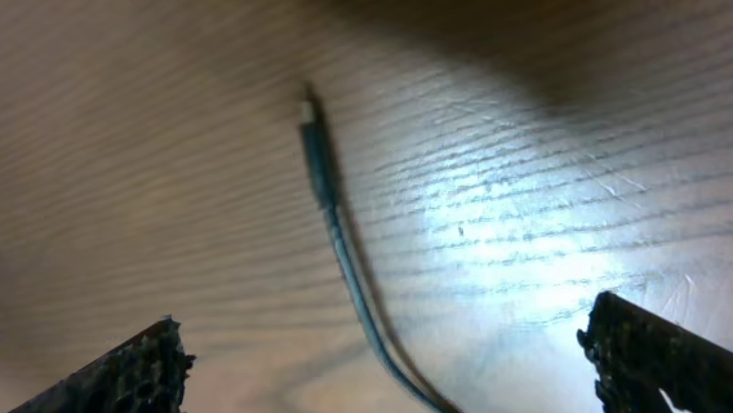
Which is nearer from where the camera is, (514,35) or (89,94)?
(514,35)

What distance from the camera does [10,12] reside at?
0.153 metres

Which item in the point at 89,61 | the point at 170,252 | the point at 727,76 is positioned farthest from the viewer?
the point at 170,252

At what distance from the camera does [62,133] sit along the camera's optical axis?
173 millimetres

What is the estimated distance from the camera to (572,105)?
117 mm

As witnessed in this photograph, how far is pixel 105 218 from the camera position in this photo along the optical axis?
0.188 m

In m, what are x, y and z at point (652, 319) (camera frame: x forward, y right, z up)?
(0.075, 0.052, -0.020)

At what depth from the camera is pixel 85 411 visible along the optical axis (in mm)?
68

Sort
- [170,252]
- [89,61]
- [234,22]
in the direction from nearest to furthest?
1. [234,22]
2. [89,61]
3. [170,252]

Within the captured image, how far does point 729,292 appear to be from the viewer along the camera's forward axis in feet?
0.421

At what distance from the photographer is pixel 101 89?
0.158 meters

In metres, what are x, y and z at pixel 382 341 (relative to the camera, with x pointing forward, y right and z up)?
(0.176, 0.007, -0.056)

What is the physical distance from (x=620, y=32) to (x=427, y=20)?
0.166 ft

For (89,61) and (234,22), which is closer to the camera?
(234,22)

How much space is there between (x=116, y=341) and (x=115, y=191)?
0.097m

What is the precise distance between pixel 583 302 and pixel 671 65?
0.079 m

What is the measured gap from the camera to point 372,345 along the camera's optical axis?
176 mm

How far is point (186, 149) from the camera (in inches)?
6.28

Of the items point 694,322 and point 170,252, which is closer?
point 694,322

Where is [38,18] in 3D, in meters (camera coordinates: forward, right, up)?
(0.151, -0.120, 0.069)

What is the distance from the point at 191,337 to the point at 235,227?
0.249 feet

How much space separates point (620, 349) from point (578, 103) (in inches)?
2.72

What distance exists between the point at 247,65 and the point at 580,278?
132 millimetres
